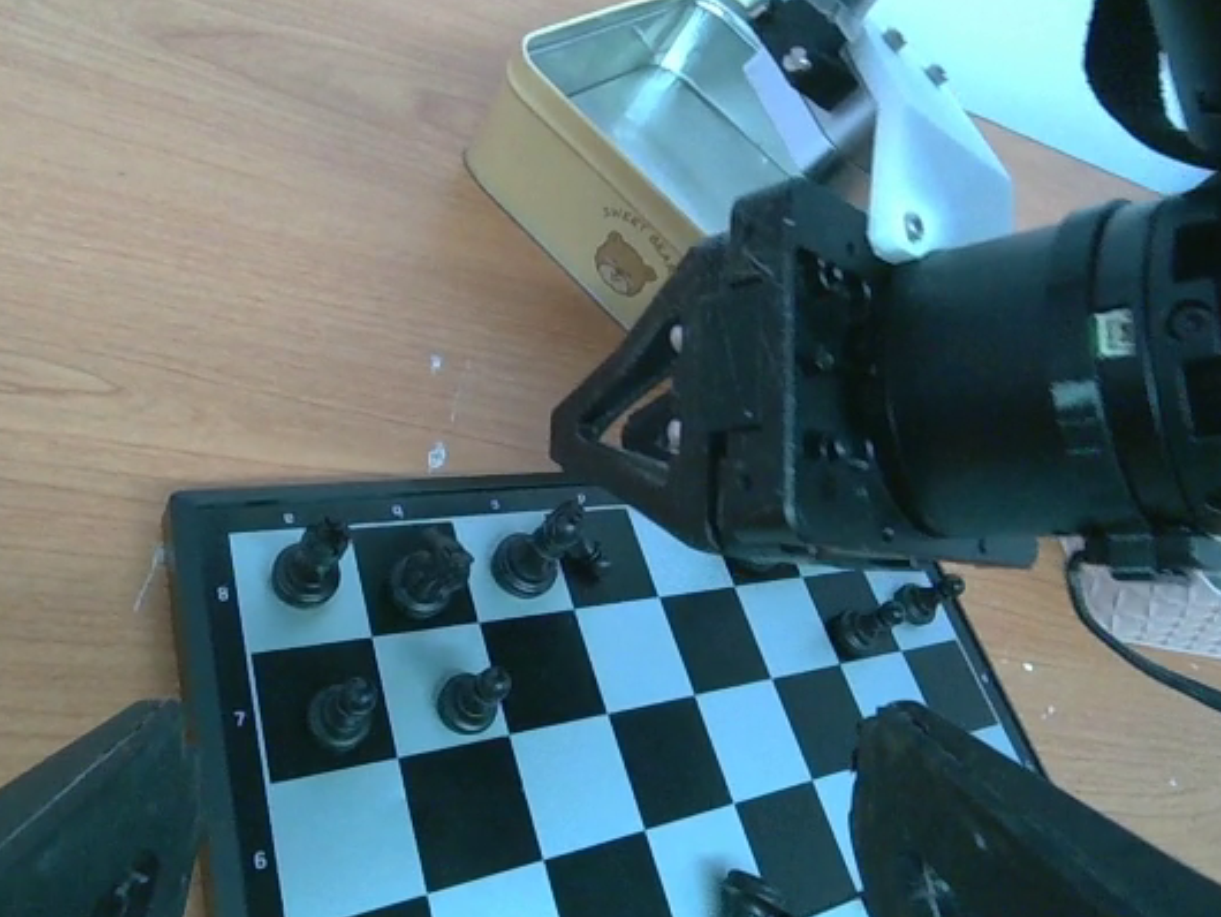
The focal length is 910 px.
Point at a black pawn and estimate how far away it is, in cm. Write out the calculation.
Location: (305, 570)
Endpoints: (282, 552), (338, 571)
Apparent size = √((338 - 282)² + (571 - 552)²) = 59 px
Real size ≈ 1.6 cm
Depth = focal length · real size / apparent size = 910 · 1.6 / 59 = 24.7 cm
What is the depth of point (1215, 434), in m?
0.128
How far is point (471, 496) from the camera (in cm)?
27.4
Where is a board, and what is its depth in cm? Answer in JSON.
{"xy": [669, 743], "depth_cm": 25.7}
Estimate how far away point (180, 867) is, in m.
0.091
